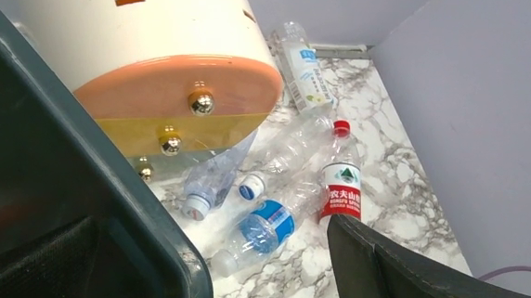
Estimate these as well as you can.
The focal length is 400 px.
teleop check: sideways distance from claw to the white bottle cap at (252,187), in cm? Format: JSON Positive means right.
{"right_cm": 3.7}
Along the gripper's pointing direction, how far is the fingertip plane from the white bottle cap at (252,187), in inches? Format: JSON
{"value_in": 10.2}
